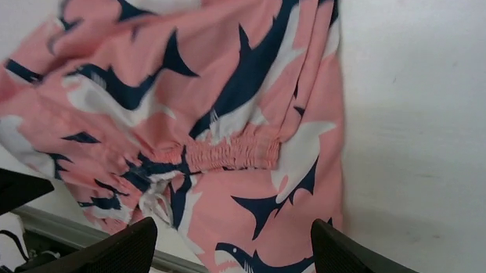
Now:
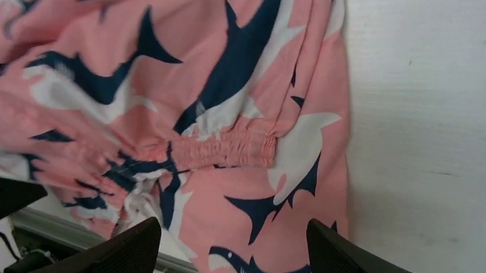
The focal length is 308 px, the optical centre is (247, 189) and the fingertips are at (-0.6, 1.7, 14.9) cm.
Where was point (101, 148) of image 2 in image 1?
[122, 149]
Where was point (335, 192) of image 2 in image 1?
[331, 192]
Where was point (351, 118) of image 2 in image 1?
[344, 127]
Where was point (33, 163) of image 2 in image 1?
[58, 163]
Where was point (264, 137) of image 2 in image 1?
[269, 141]
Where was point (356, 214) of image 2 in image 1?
[349, 212]
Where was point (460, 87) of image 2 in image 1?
[436, 101]
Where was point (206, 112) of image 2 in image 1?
[219, 119]
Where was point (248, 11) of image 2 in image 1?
[258, 35]
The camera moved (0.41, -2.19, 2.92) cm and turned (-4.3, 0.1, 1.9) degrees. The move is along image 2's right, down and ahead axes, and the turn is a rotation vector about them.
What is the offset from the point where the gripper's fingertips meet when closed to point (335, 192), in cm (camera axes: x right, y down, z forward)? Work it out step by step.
Same point in image 1: (331, 192)
Lens distortion: small
With the camera's turn undone = (331, 192) rotated by (4.3, -0.1, -1.9) degrees = (330, 166)
Parallax in y = 166 - 192 = -26 px
Pixels from centre = 166 - 189 = -23 px
Depth = (focal length × move down - pixels from centre × move ahead) / parallax = (308 × (-2.19) - (-23) × 2.92) / (-26) = (-674.52 - (-67.16)) / (-26) = -607.36 / (-26) = 23.4 cm
Right of the camera = (x - centre x) × depth / focal length = (335 - 247) × 23.4 / 308 = 6.7 cm
Down from the camera = (y - centre y) × depth / focal length = (192 - 189) × 23.4 / 308 = 0.2 cm
Offset = (right, down, depth) - fingertips = (6.7, 0.2, 23.4) - (-0.6, 1.7, 14.9) = (7.3, -1.5, 8.5) cm
Between the fingers? no
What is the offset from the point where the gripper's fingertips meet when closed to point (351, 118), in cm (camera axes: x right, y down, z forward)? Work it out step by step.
Same point in image 1: (344, 127)
Lens distortion: small
With the camera's turn undone = (344, 127) rotated by (4.3, -0.1, -1.9) degrees = (343, 99)
Parallax in y = 99 - 118 = -19 px
Pixels from centre = 99 - 189 = -90 px
Depth = (focal length × move down - pixels from centre × move ahead) / parallax = (308 × (-2.19) - (-90) × 2.92) / (-19) = (-674.52 - (-262.8)) / (-19) = -411.72 / (-19) = 21.7 cm
Right of the camera = (x - centre x) × depth / focal length = (351 - 247) × 21.7 / 308 = 7.3 cm
Down from the camera = (y - centre y) × depth / focal length = (118 - 189) × 21.7 / 308 = -5.0 cm
Offset = (right, down, depth) - fingertips = (7.3, -5.0, 21.7) - (-0.6, 1.7, 14.9) = (7.9, -6.7, 6.8) cm
Between the fingers? no
